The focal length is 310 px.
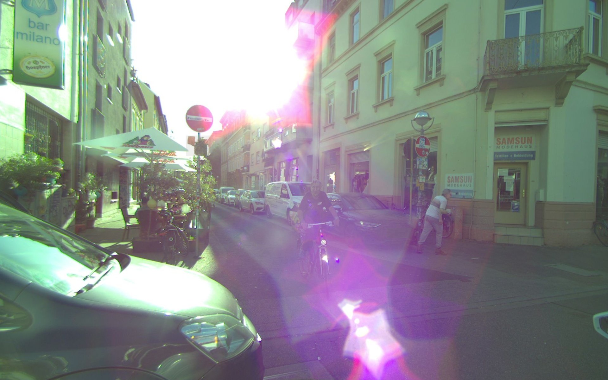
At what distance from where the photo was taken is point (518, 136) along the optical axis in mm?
10123

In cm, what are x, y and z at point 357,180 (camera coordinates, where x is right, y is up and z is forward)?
(334, 76, 2048)

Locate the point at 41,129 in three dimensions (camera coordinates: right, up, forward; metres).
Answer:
(-7.30, 1.67, 8.59)

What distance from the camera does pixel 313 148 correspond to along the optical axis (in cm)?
2100

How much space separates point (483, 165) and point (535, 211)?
2.03 metres

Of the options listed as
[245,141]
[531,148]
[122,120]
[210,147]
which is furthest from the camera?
[210,147]

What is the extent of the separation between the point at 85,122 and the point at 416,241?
1230cm

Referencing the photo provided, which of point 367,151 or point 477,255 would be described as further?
point 367,151

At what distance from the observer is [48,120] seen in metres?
9.44

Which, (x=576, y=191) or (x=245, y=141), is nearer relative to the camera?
(x=576, y=191)

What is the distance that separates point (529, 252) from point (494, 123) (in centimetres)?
440

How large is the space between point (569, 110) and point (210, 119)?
33.4ft

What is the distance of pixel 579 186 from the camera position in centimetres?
947

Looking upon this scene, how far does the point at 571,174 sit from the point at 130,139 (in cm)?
1265

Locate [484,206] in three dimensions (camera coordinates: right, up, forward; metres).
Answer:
(5.55, -0.43, 9.71)

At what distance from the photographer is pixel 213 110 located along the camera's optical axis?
6904 mm

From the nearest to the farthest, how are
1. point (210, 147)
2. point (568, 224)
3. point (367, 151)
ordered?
point (568, 224) → point (367, 151) → point (210, 147)

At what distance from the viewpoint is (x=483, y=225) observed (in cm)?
968

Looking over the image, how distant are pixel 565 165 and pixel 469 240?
11.3ft

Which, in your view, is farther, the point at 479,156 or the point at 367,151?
the point at 367,151

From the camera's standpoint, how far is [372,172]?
15.1m

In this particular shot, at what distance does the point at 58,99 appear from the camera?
892cm

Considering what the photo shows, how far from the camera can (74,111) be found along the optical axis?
10.2 meters
